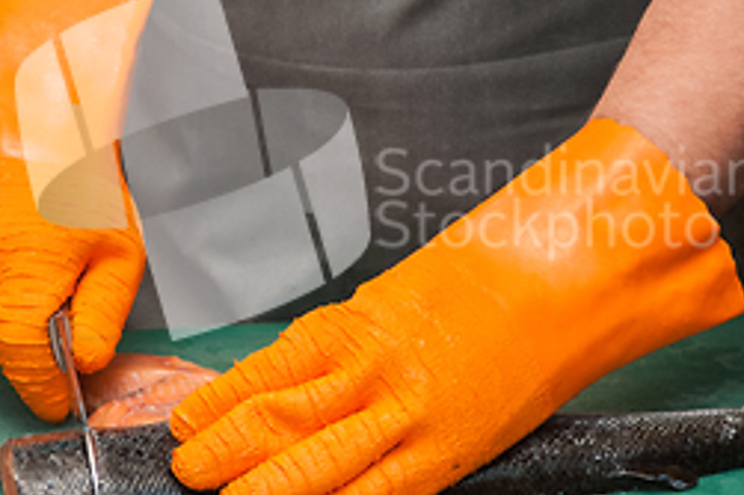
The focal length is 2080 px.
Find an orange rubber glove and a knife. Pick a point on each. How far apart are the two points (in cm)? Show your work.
Orange rubber glove: at (463, 339), depth ≈ 103.7 cm
Knife: at (78, 398), depth ≈ 110.5 cm
Gap in the image plane ≈ 20.5 cm
Depth gap = 110.5 - 103.7 = 6.8 cm
Total distance = √(gap in the image plane² + depth gap²) = √(20.5² + 6.8²) = 21.6 cm
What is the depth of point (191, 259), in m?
1.423
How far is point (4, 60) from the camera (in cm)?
123.0
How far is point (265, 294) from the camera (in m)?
1.391
